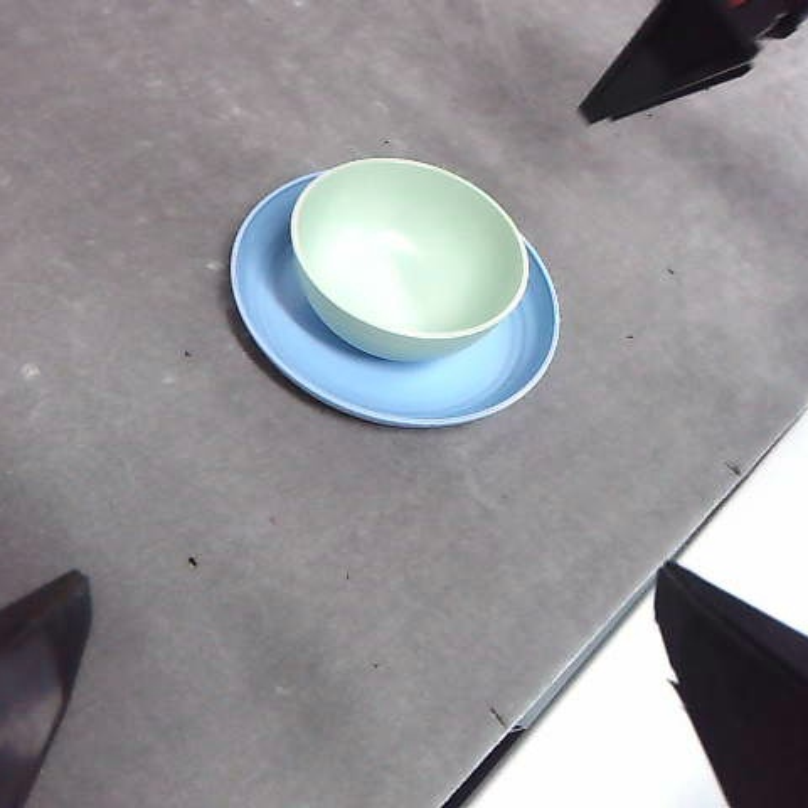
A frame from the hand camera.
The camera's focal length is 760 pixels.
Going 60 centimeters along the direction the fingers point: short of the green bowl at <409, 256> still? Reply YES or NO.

NO.

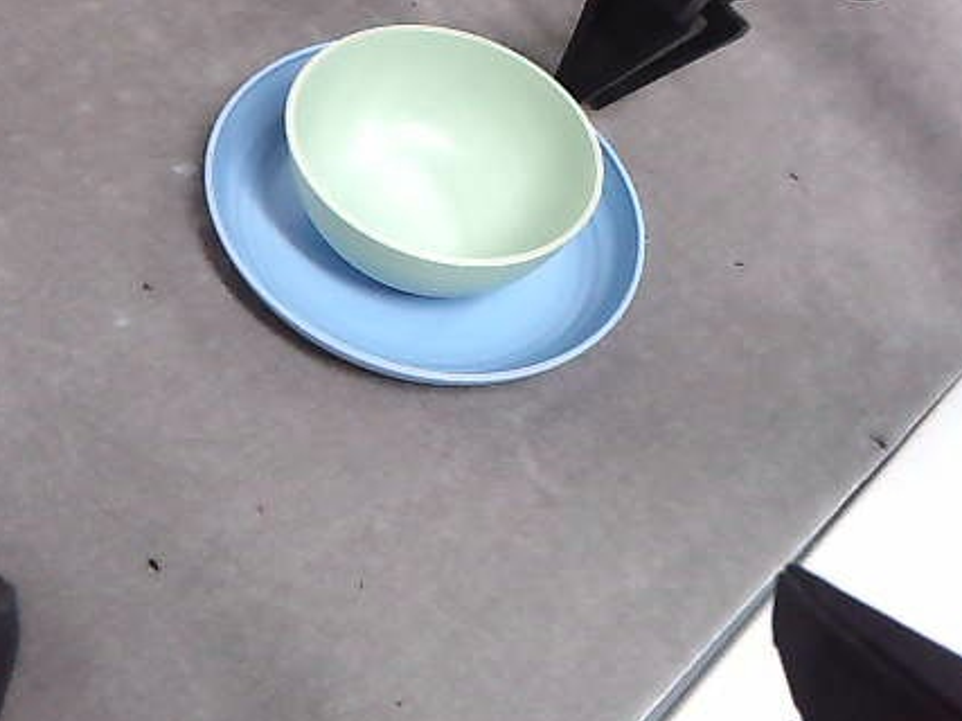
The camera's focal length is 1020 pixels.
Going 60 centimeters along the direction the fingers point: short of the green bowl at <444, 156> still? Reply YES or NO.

NO.

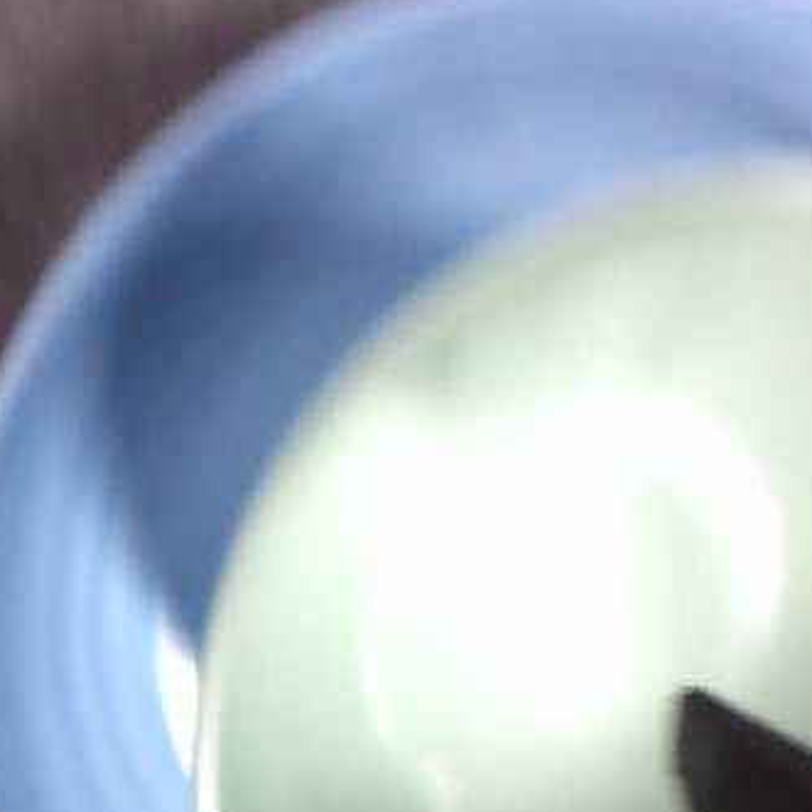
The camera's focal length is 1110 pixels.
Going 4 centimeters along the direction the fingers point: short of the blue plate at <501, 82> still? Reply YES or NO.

YES.

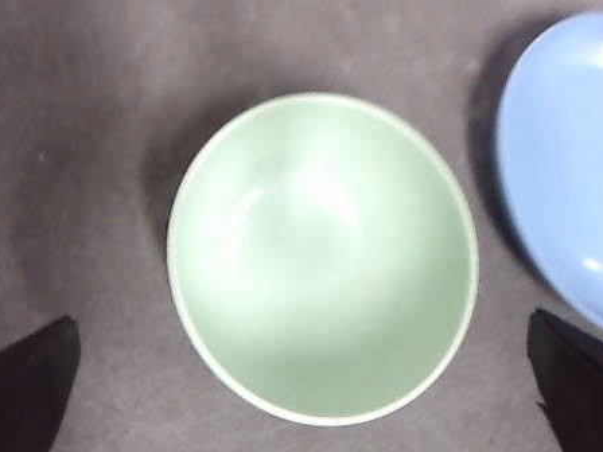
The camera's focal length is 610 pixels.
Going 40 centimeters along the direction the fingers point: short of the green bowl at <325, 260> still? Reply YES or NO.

NO.

